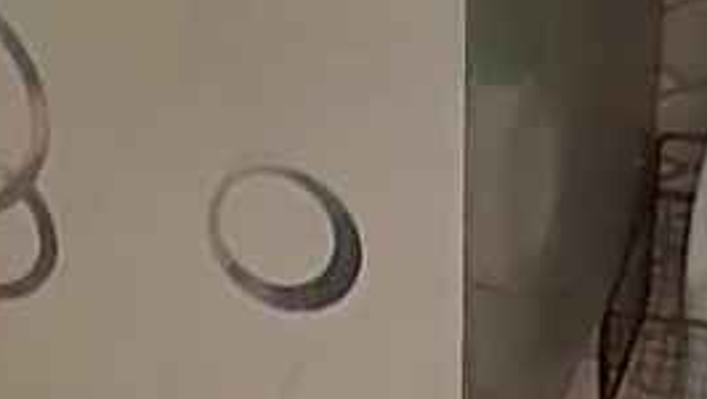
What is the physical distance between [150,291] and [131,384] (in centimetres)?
4.7

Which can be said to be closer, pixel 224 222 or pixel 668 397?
pixel 224 222

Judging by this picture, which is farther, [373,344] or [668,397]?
[668,397]

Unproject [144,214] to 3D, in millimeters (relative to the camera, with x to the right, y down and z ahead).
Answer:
(-76, 5, 587)

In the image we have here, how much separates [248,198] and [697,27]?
1.458 ft

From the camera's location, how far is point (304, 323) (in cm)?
58.8

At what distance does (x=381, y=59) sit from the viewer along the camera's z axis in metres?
0.524

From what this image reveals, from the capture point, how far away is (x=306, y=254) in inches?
22.59

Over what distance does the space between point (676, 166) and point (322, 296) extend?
1.463 feet

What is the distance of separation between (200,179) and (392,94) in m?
0.082

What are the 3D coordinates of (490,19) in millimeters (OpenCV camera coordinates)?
(82, -107, 935)

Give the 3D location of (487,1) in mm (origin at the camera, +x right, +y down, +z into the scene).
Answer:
(79, -116, 918)

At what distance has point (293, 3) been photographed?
51.9 cm

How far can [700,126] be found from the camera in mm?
946

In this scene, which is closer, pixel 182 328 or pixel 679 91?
pixel 182 328

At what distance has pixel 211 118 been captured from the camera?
55.4cm

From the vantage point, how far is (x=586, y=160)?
1.011m

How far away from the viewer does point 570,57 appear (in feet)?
3.139

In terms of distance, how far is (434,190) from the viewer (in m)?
0.550

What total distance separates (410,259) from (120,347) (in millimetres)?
129

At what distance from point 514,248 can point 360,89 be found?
1.188 ft
